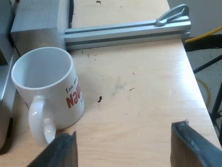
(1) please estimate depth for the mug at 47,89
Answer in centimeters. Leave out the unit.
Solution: 33.1
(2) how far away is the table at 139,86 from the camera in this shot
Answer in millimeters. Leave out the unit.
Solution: 442
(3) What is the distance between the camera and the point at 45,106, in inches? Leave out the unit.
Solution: 13.7
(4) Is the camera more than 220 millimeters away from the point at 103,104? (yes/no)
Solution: yes
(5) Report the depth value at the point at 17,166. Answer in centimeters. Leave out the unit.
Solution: 36.4
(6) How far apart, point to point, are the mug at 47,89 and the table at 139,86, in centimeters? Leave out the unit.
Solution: 16.7
